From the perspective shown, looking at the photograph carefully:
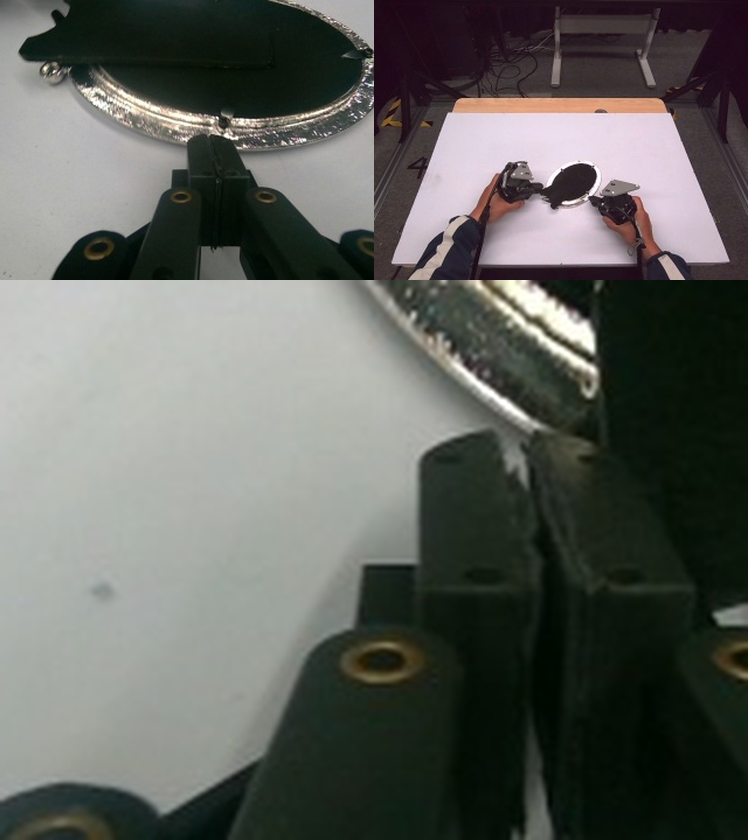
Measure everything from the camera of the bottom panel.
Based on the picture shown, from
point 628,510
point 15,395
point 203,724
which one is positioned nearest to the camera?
point 628,510

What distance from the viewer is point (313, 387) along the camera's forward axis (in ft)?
0.413

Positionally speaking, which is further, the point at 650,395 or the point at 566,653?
the point at 650,395

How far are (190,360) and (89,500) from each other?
23 millimetres

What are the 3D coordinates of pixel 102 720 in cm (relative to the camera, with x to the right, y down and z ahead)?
(-3.0, 1.8, 10.9)

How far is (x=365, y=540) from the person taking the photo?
0.116 m

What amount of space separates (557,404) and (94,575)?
2.31 inches

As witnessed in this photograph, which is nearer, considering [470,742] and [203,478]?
[470,742]

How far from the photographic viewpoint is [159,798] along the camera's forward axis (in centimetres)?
10.5

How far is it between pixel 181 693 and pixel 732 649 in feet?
0.205

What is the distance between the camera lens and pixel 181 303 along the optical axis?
0.133 m

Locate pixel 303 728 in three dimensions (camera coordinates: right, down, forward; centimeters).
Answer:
(-0.5, 1.2, 6.7)

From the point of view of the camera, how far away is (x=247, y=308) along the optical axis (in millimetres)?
132

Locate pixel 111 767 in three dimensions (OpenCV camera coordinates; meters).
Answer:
(-0.028, 0.023, 0.106)

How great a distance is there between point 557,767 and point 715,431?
39 millimetres

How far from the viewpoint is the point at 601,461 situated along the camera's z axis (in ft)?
0.308

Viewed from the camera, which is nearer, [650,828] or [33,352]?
[650,828]

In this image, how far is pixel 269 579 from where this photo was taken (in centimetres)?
11.5

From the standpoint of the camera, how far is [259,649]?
0.364 feet

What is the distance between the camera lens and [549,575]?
0.085m

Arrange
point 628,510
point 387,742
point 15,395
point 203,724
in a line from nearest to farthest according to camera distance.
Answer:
point 387,742, point 628,510, point 203,724, point 15,395

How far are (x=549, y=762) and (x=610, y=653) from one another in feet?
0.046

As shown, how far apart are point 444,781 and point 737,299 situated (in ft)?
0.226
